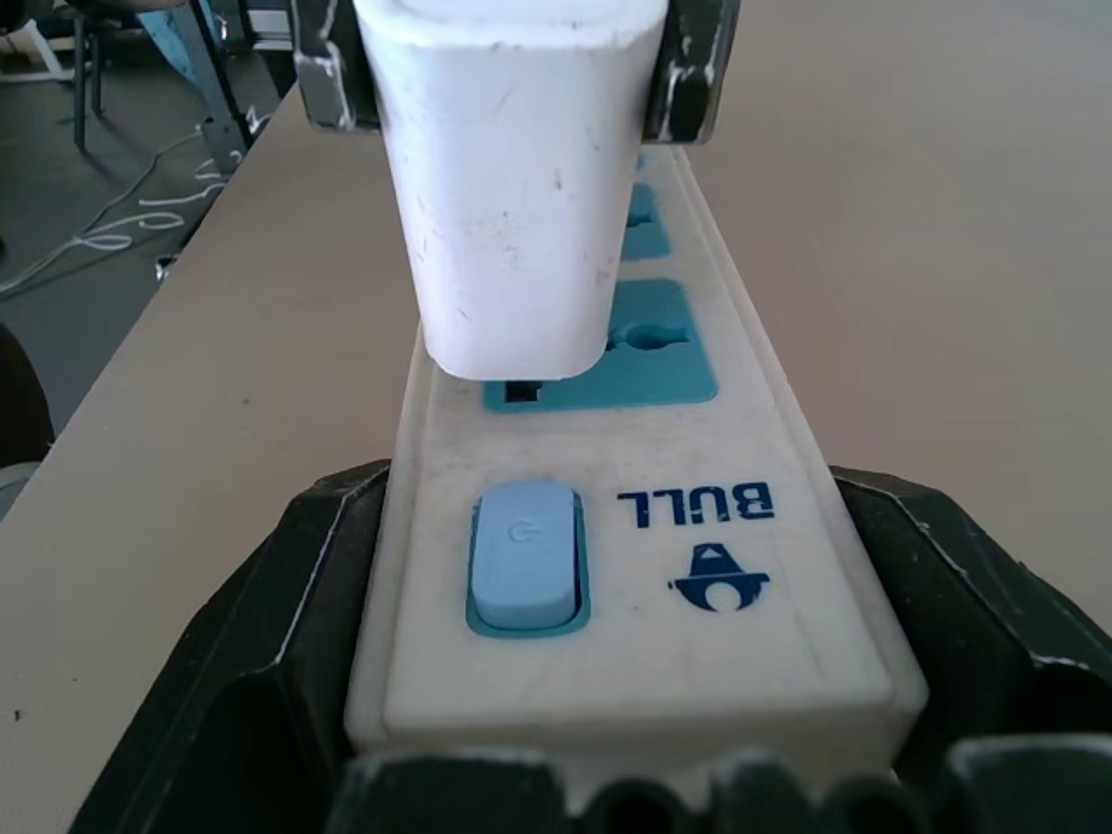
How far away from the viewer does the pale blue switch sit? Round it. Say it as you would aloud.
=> Eight centimetres
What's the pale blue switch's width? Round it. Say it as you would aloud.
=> One centimetre
